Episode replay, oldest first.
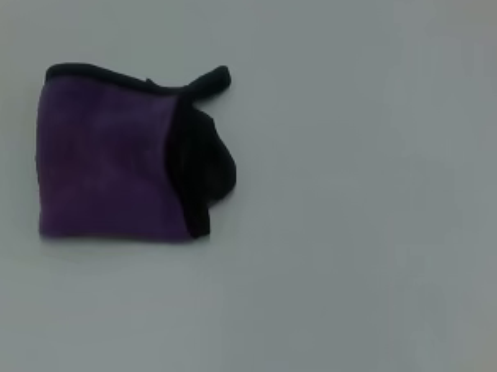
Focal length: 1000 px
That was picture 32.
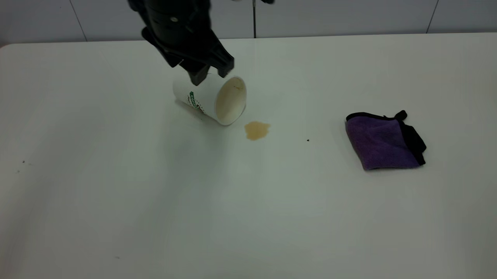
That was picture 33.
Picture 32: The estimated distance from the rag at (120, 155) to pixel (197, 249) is 3 in.
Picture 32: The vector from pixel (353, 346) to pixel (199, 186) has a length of 5 in.
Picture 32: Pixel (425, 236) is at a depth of 23 in.
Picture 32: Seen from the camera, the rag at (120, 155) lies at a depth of 22 in.
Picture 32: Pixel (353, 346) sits 21 in from the camera.
